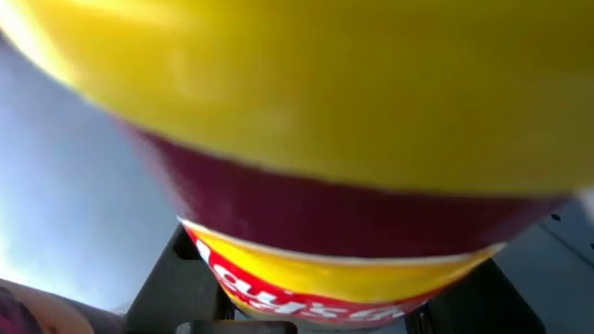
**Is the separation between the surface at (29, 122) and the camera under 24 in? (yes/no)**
yes

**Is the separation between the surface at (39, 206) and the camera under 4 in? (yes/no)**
no

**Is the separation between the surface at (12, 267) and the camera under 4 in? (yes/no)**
no

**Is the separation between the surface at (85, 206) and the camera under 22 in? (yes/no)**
yes

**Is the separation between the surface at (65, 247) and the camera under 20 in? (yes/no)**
yes

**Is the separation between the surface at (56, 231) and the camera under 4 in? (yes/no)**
no

